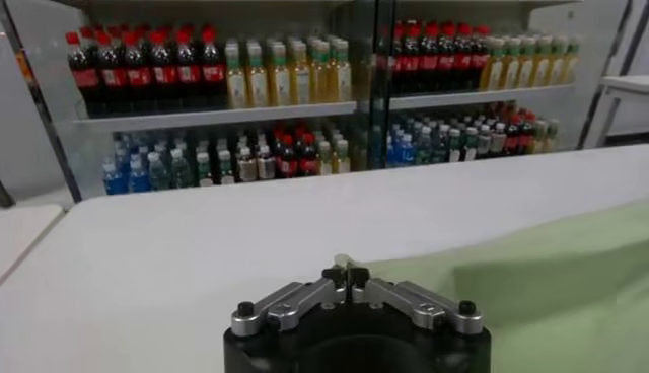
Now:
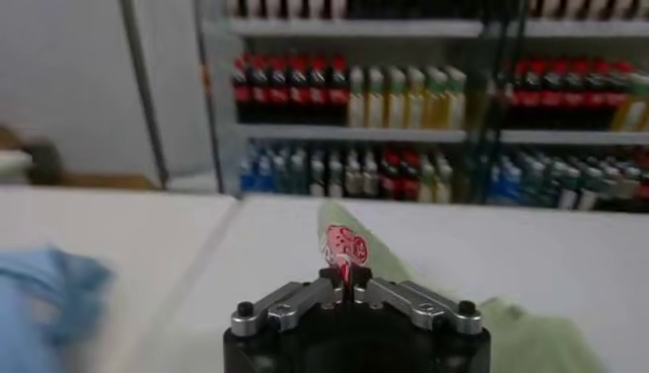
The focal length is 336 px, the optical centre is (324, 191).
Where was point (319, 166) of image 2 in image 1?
[205, 157]
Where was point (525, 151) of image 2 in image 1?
[413, 117]
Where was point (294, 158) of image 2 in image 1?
[173, 152]
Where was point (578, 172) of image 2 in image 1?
[459, 132]
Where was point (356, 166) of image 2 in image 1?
[247, 152]
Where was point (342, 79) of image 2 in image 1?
[214, 53]
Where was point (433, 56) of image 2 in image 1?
[313, 26]
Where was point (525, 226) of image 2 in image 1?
[431, 185]
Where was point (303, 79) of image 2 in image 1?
[167, 56]
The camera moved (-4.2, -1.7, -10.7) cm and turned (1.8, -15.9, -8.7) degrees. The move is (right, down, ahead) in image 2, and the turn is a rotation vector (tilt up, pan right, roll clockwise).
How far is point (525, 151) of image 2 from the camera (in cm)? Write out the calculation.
In image 1: (413, 117)
Lens distortion: small
Without the rotation = (413, 117) rotated by (-1.8, 15.9, 8.7) degrees = (534, 143)
Shift in x = 534 - 525 = 9 px, too small to triangulate
Estimated depth ≈ 138.3 cm
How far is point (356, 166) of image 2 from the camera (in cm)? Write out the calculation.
In image 1: (247, 152)
Lens distortion: small
Without the rotation = (247, 152) rotated by (-1.8, 15.9, 8.7) degrees = (347, 160)
Shift in x = 347 - 356 = -9 px, too small to triangulate
Estimated depth ≈ 130.5 cm
